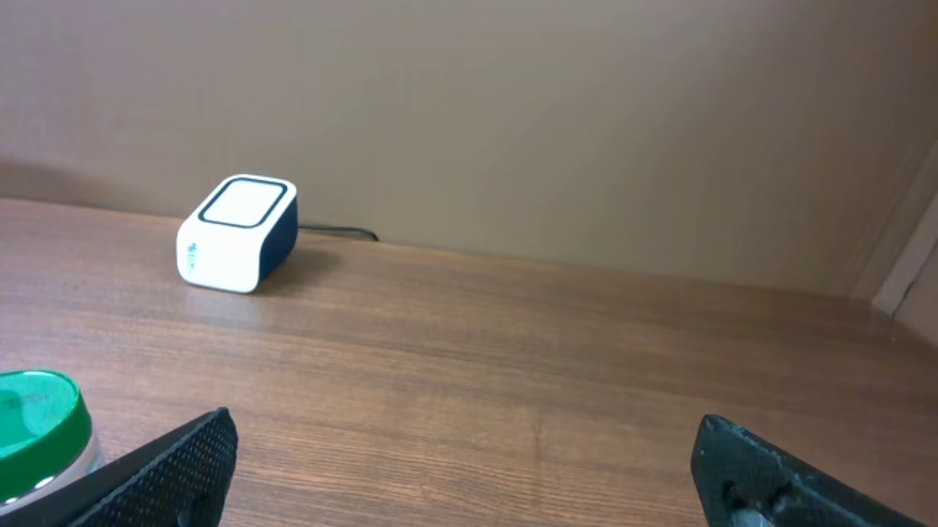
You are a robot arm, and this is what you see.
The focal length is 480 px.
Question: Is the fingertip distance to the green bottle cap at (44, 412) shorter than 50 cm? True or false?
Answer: true

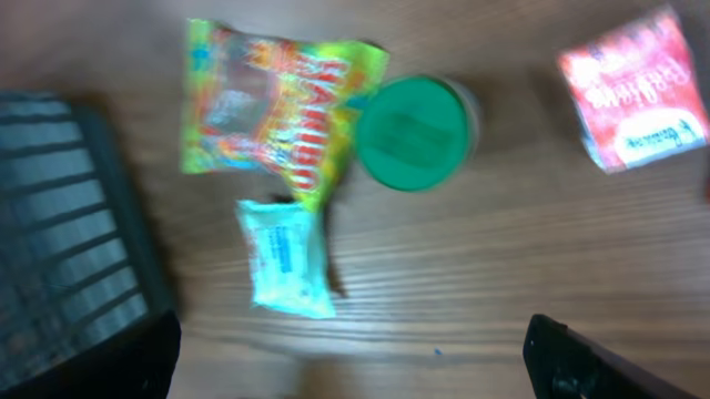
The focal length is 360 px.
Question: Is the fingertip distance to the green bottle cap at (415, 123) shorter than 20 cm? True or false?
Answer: true

